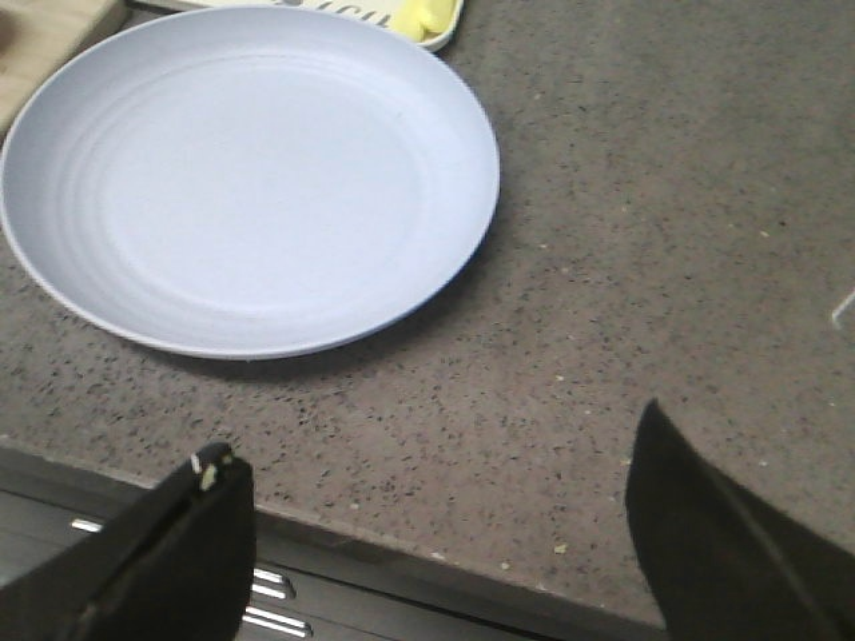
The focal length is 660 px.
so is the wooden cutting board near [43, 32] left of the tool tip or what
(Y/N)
Y
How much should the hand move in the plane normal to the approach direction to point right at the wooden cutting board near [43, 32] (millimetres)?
It's 215 millimetres to the left and 83 millimetres up.
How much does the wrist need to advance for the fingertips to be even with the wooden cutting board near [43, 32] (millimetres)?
Still 296 millimetres.
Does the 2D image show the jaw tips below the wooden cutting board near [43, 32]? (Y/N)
Y.
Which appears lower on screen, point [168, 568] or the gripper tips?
In the photo, point [168, 568] appears lower than the gripper tips.
